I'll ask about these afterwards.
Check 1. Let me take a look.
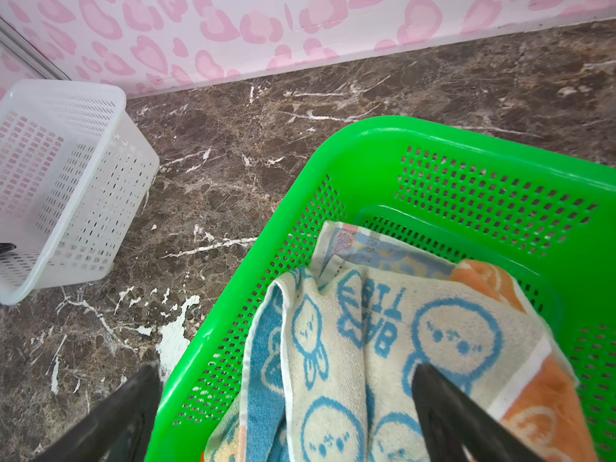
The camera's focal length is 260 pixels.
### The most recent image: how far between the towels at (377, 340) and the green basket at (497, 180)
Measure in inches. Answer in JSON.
{"estimate_in": 5.6}

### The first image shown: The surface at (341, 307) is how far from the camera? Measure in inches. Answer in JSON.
{"estimate_in": 7.6}

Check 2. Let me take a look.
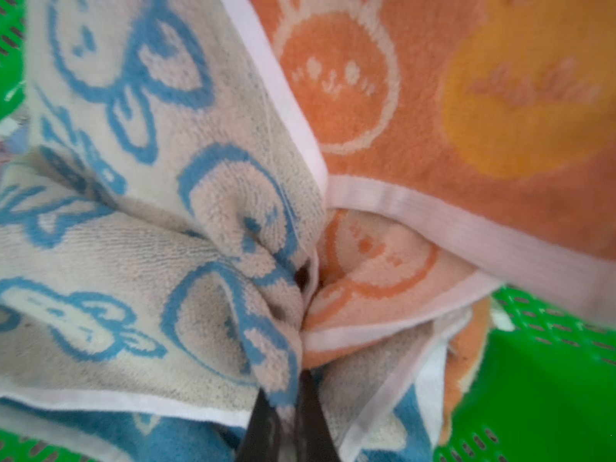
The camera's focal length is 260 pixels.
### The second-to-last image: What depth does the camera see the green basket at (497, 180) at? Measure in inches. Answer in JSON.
{"estimate_in": 8.2}

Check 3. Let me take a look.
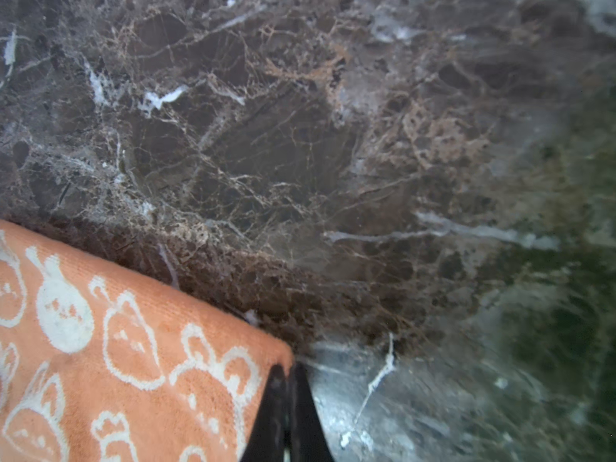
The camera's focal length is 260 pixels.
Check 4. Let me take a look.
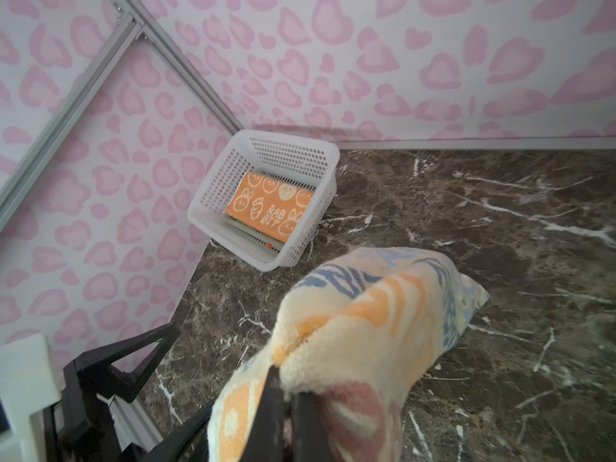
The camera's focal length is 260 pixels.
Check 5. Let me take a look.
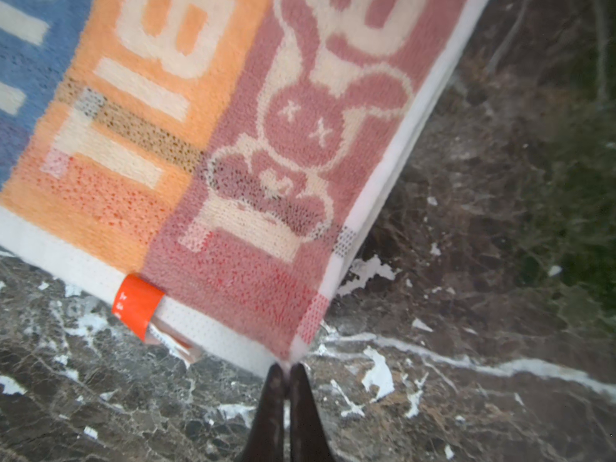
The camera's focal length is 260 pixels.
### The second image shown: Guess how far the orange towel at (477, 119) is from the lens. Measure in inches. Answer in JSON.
{"estimate_in": 2.6}

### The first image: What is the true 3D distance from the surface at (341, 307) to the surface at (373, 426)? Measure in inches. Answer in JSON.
{"estimate_in": 2.8}

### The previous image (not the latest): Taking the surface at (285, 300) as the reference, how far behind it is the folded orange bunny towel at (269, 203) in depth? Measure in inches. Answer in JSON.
{"estimate_in": 20.2}

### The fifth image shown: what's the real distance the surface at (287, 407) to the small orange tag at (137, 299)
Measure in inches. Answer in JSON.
{"estimate_in": 2.7}

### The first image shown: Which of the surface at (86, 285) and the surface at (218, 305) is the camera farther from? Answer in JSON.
{"estimate": "surface at (86, 285)"}

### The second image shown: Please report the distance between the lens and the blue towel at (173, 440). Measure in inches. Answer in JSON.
{"estimate_in": 4.0}

